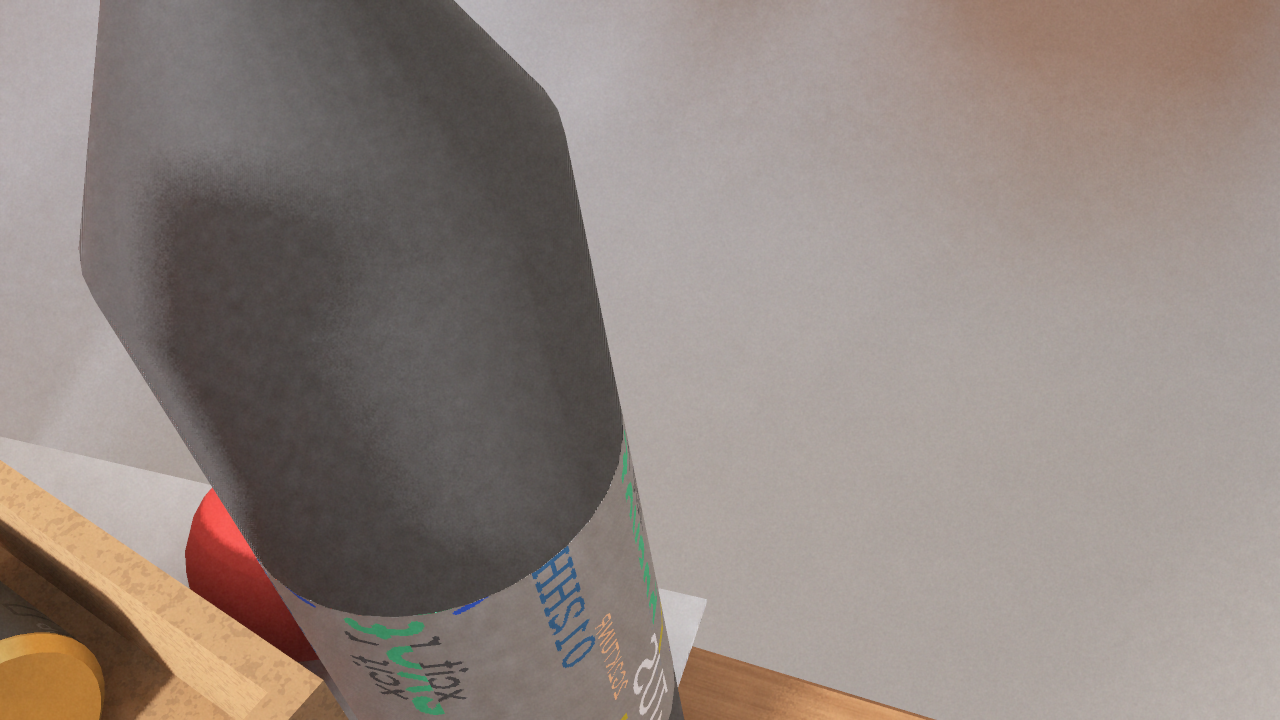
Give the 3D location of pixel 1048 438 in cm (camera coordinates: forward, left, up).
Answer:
(119.0, -39.7, -7.6)

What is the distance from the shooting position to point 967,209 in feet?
4.669

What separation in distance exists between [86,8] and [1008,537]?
1689mm

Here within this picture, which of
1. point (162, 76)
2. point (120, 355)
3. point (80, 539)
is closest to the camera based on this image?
point (162, 76)

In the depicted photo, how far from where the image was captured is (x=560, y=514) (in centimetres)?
24.6

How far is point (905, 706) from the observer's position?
1023mm

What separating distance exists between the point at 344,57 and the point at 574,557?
120 mm

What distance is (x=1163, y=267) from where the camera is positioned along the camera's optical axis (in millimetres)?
1324

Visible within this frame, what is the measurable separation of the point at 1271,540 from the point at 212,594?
992 mm

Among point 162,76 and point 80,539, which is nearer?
point 162,76

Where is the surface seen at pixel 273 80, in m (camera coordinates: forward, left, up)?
(0.177, 0.053, 0.040)

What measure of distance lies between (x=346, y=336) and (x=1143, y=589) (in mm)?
1025

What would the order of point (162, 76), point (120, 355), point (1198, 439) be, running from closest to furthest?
point (162, 76), point (1198, 439), point (120, 355)

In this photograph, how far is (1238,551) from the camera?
3.553 ft

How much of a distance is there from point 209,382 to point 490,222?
5.2cm

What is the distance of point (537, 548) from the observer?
0.246m

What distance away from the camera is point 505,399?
21.6cm

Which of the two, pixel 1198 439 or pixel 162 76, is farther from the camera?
pixel 1198 439

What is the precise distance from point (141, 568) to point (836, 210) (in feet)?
3.856

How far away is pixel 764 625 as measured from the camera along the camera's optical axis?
1090mm

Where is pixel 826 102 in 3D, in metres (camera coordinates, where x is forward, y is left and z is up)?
(1.593, -0.243, 0.335)

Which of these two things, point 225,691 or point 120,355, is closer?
point 225,691

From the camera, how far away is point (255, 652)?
33.9 cm
